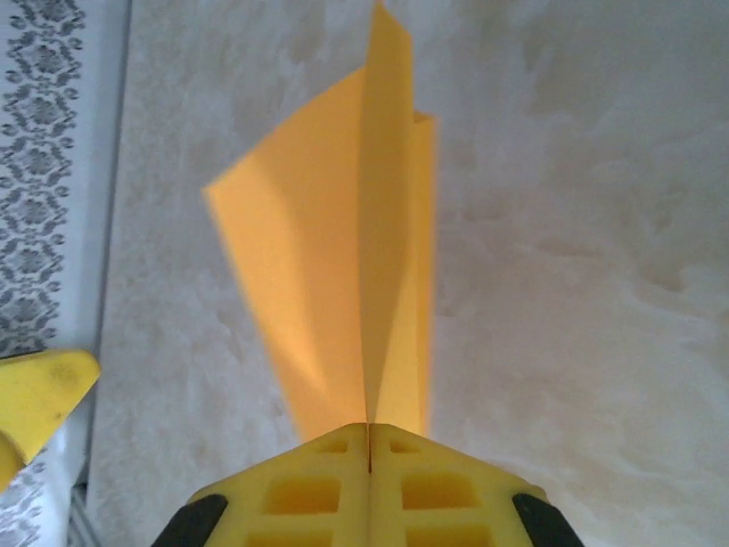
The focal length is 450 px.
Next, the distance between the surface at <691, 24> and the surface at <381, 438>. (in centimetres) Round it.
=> 16 centimetres
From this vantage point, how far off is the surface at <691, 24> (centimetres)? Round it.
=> 14 centimetres
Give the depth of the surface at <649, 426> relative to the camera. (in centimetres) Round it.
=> 15 centimetres
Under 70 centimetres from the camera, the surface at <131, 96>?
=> yes
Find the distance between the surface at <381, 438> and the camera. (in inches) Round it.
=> 3 inches
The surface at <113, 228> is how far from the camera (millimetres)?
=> 532 millimetres
